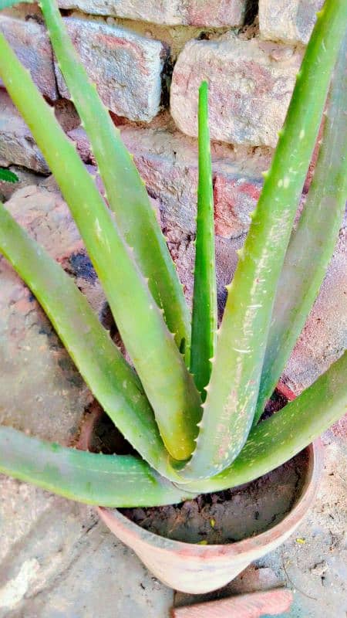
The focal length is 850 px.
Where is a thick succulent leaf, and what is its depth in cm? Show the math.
Position in the image: (204, 260)
Endpoints: (202, 397), (204, 82)
Size in the image = √((204 - 202)² + (397 - 82)²) = 315 px
True size ≈ 26.5 cm
Distance = focal length × true size / size in the image = 850 × 26.5 / 315 = 71.5 cm
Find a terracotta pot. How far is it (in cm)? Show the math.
Position in the image: (210, 558)
Endpoints: (143, 560), (312, 502)
Size in the image = √((312 - 143)² + (560 - 502)²) = 179 px
True size ≈ 15.8 cm
Distance = focal length × true size / size in the image = 850 × 15.8 / 179 = 75.0 cm
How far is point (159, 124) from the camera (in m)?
0.97
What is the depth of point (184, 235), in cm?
101.4
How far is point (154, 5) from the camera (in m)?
0.89
